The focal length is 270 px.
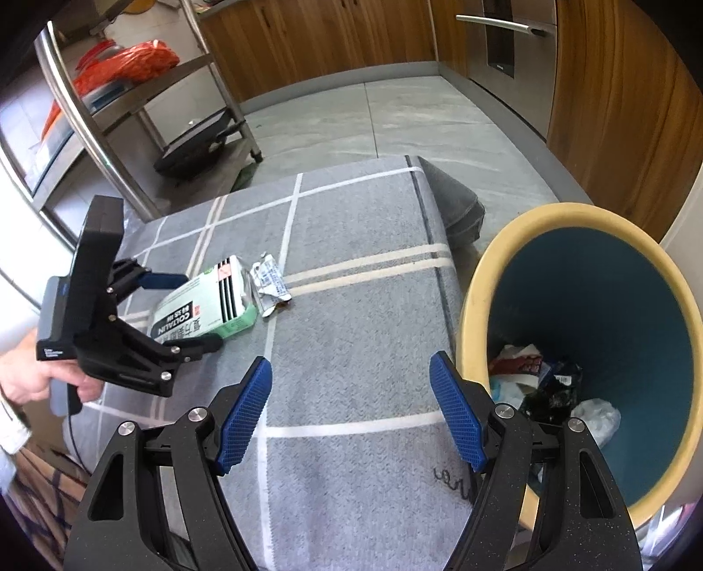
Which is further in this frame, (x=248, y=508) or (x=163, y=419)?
(x=163, y=419)

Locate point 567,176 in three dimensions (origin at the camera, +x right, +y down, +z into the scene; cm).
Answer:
(47.9, -25.3, 41.9)

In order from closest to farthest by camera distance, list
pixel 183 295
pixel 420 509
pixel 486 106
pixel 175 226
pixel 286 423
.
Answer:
pixel 420 509, pixel 286 423, pixel 183 295, pixel 175 226, pixel 486 106

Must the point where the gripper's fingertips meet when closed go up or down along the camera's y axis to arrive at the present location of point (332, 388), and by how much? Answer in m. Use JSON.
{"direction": "down", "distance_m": 0.028}

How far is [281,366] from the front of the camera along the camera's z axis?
0.612ft

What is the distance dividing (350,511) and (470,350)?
119mm

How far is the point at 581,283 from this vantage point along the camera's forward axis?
0.202 m

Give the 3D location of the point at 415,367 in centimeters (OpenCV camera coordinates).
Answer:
(4.0, 4.9, 16.4)

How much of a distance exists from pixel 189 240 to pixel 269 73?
1417 millimetres

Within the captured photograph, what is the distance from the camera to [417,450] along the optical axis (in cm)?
13.6

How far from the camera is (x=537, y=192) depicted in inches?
20.42

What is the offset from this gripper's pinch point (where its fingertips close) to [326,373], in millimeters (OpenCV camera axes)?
(-19, 20, 47)

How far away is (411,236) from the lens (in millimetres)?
221

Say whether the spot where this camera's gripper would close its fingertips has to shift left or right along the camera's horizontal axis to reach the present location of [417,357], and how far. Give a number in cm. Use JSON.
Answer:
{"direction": "right", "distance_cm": 4.1}

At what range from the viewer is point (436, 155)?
0.661 metres

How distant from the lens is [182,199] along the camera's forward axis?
2.074 feet

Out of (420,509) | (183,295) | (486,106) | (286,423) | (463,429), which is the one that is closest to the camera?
(463,429)

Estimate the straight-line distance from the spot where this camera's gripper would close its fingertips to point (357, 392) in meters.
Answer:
0.046

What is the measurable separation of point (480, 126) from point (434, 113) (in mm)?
188

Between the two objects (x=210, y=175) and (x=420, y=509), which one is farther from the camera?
(x=210, y=175)

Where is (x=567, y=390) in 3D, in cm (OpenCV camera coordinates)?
(24.2, 11.3, 21.8)

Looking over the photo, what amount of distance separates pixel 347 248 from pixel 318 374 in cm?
10.9

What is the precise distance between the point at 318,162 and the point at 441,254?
68.0 centimetres

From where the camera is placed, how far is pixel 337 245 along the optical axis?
23.6 centimetres

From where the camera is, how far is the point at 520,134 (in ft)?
1.885

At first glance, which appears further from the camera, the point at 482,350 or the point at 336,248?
the point at 336,248

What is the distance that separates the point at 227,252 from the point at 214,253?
0.022 meters
